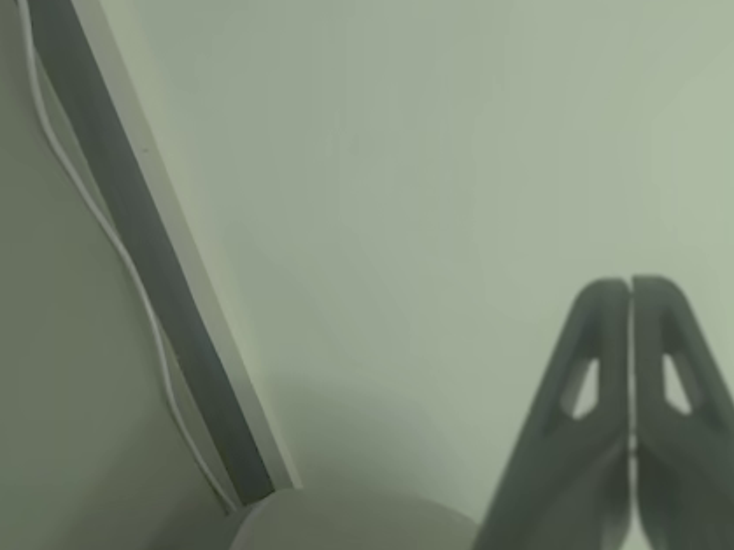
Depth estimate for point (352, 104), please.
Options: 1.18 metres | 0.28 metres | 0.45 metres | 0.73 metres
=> 0.73 metres
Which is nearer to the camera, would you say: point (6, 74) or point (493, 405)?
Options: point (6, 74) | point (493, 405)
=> point (6, 74)
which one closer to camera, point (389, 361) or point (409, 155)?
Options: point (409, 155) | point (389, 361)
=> point (409, 155)
